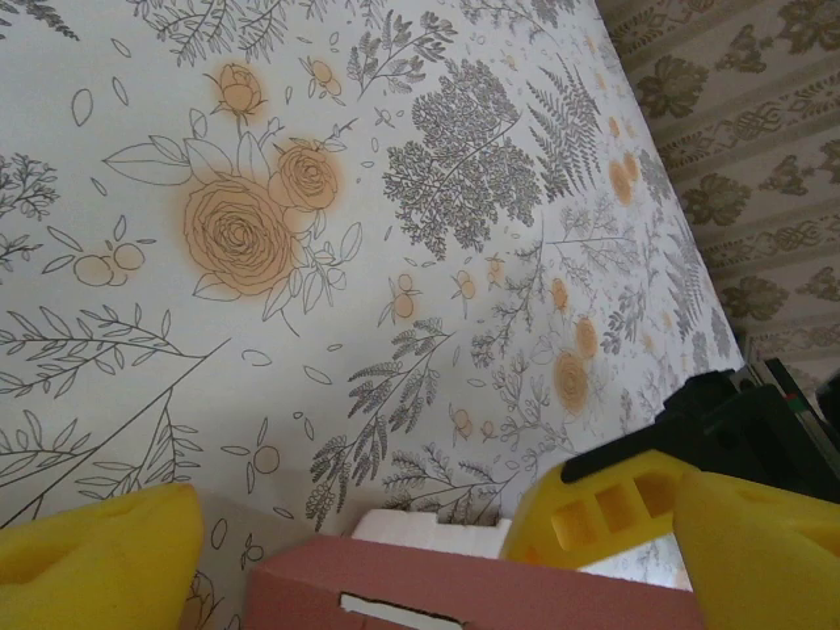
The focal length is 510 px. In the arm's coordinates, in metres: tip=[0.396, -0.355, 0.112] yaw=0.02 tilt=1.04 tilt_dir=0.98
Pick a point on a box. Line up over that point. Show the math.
Box: pixel (525, 601)
Going straight down, the gripper lands at: (223, 500)
Offset right in the image ≈ 0.027 m
Offset up in the image ≈ -0.021 m
Image right, in the arm's axes = (cos(yaw), sin(yaw)) = (cos(0.02), sin(0.02)) = (1.000, 0.020)
Image up, in the arm's axes = (-sin(yaw), cos(yaw)) = (-0.020, 1.000)
Move = offset right × image right + offset up × image up = 0.027 × (1.000, 0.020) + (-0.021) × (-0.020, 1.000) = (0.027, -0.020) m
Target = tip + move = (0.396, -0.355) + (0.027, -0.020) = (0.423, -0.375) m
Length of the move = √(0.027² + (-0.020)²) = 0.034 m
Lined up before the move (within 0.02 m)? 0.034 ≥ 0.02, so no
